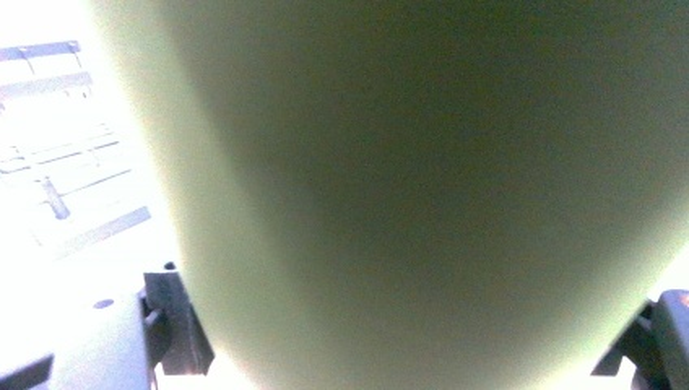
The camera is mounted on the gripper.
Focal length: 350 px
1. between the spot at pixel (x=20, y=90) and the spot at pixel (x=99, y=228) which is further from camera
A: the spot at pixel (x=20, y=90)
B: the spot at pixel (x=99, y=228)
B
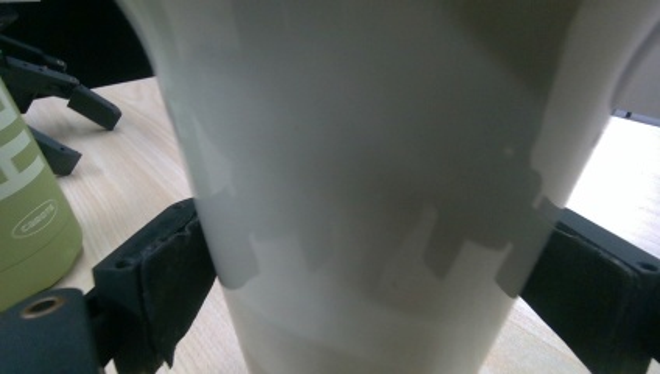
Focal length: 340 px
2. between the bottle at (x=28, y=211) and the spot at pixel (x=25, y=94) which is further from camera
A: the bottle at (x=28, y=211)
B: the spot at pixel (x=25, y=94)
B
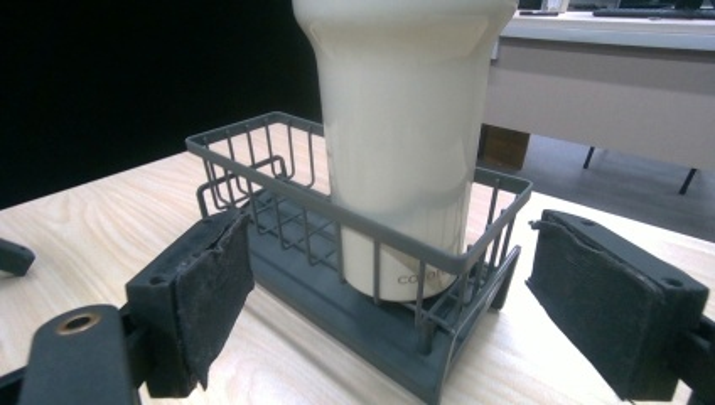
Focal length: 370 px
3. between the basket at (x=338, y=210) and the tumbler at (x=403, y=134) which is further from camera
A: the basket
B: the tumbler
A
